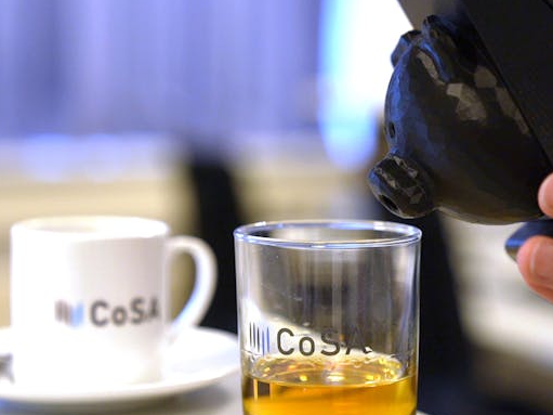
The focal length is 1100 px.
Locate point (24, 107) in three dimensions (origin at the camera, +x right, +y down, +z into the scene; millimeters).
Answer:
(-666, -263, 2923)

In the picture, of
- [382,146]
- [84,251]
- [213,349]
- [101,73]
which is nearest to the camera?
[84,251]

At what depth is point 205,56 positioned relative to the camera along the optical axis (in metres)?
3.08

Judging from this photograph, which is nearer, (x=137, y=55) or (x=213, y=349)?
(x=213, y=349)

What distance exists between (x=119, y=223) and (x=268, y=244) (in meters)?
0.28

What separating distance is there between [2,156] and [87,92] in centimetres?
29

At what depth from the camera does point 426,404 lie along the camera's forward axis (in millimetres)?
1868

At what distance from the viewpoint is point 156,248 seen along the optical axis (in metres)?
0.80

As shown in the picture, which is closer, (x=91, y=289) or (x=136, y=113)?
(x=91, y=289)

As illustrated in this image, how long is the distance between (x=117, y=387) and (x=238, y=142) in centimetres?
239

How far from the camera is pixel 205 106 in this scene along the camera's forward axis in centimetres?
312

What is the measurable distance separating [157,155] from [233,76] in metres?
0.33

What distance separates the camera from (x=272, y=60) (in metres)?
3.17

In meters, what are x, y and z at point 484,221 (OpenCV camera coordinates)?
(0.11, 0.01, 0.60)

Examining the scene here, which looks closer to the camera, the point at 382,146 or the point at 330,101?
the point at 382,146

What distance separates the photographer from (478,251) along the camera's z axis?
100.0 inches

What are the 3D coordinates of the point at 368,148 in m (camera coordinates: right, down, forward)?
(0.26, -0.17, 3.12)

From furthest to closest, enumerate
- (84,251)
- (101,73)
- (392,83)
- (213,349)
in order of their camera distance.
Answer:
(101,73) > (213,349) > (84,251) > (392,83)

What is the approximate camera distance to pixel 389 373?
2.00 feet

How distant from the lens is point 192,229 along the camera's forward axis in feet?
7.55

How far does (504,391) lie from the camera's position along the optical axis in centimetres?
220

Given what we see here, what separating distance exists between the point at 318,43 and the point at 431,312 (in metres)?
1.31

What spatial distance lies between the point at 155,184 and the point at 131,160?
9 cm
